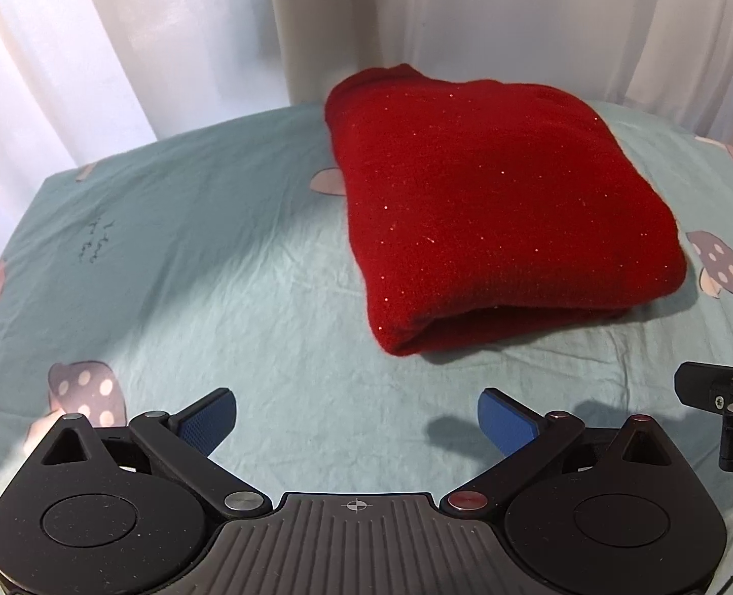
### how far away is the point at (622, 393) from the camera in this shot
The depth is 21.7 cm.

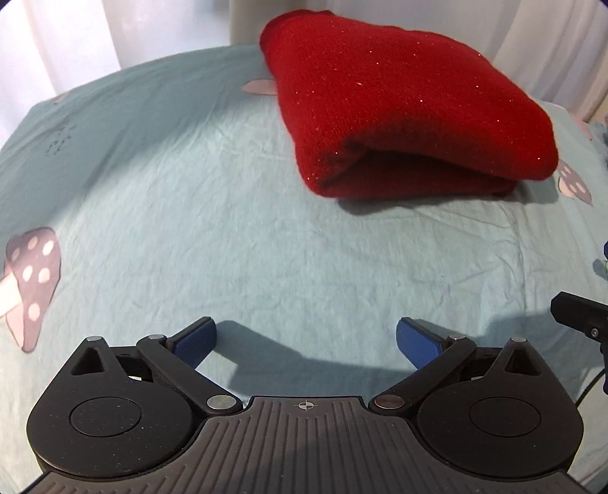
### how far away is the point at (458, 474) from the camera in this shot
The depth is 3.6 cm.

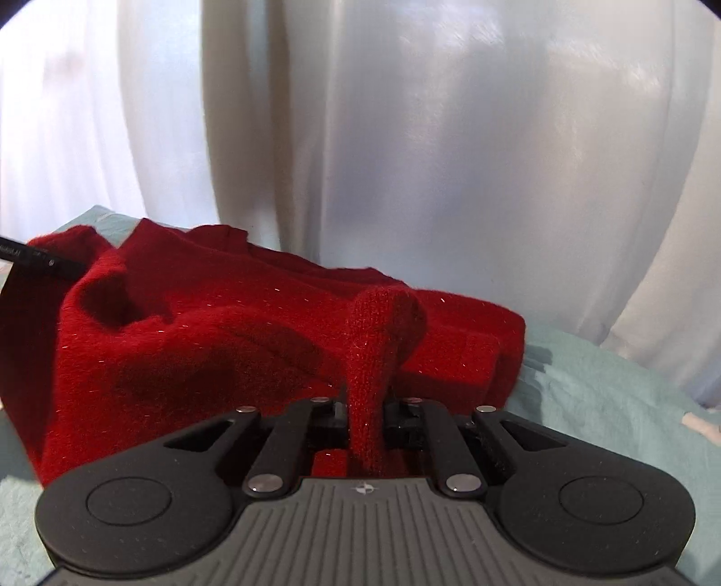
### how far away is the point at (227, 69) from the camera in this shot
The depth is 28.7 cm.

